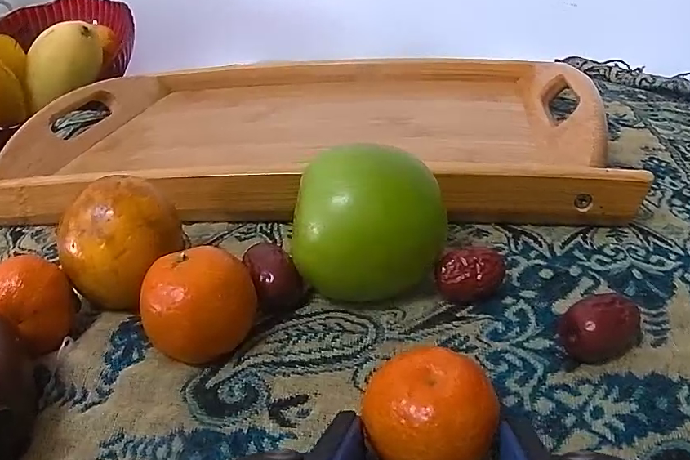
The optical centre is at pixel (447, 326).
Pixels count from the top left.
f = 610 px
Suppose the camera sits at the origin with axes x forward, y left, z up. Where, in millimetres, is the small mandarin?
(153, -1, -34)
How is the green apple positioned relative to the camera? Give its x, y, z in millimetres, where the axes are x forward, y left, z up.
(202, 20, 20)
